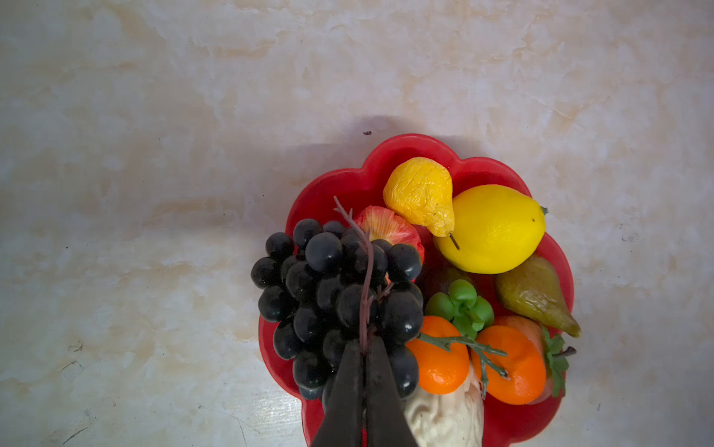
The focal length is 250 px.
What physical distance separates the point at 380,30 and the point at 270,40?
0.382 ft

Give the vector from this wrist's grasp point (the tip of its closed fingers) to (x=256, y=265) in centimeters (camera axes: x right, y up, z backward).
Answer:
(-5.7, 2.5, -4.1)

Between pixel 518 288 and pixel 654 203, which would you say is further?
pixel 654 203

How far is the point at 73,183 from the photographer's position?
20.6 centimetres

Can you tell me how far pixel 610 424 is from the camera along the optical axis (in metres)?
0.26

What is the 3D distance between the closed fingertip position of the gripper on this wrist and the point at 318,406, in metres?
0.11

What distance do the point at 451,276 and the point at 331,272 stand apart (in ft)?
0.41

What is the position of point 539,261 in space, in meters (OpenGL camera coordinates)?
(0.146, -0.036, -0.203)

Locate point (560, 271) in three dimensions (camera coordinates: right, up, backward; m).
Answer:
(0.177, -0.047, -0.221)

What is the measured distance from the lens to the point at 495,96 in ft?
0.94

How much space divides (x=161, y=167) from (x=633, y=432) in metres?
0.53

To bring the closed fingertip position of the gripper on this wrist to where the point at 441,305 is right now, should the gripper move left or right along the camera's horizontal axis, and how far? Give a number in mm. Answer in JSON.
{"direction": "right", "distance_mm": 62}

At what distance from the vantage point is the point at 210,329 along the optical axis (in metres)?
0.21

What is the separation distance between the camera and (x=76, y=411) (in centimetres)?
19.0

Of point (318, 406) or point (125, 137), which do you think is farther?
point (125, 137)

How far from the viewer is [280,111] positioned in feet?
0.80

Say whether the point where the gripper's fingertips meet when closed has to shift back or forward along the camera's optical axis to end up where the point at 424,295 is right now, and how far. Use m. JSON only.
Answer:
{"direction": "forward", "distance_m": 0.109}

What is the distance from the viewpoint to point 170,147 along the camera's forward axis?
0.22 m

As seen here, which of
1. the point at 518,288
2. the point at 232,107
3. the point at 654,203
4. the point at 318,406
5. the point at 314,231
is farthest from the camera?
the point at 654,203

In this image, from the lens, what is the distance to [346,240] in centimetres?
12.4

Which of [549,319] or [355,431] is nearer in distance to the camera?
[355,431]

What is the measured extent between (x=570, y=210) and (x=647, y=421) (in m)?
0.23

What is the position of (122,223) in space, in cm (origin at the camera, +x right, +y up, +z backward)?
(-19.9, -0.7, -20.9)

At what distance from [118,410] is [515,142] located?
43.5 centimetres

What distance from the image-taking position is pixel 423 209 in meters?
0.19

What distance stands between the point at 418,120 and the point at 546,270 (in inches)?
6.86

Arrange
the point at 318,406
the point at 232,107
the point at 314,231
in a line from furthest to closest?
the point at 232,107 > the point at 318,406 > the point at 314,231
